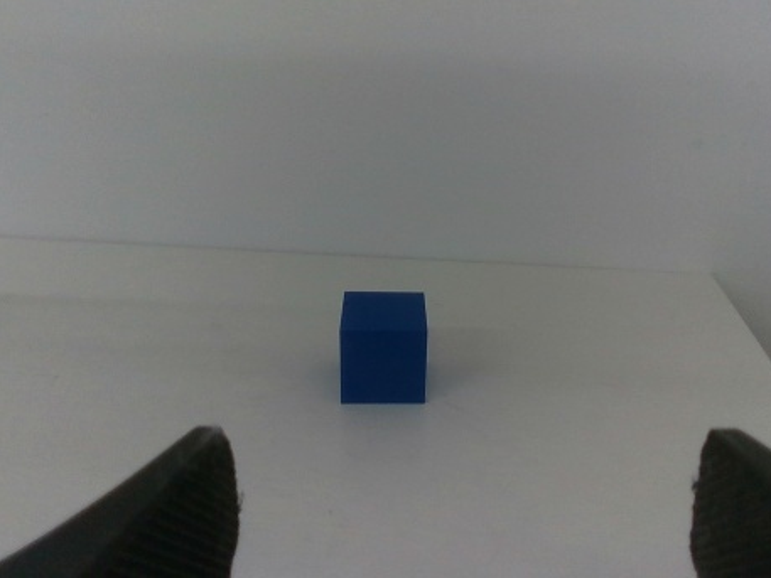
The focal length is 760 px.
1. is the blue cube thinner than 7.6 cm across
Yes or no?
yes
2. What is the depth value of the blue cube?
43.5 cm
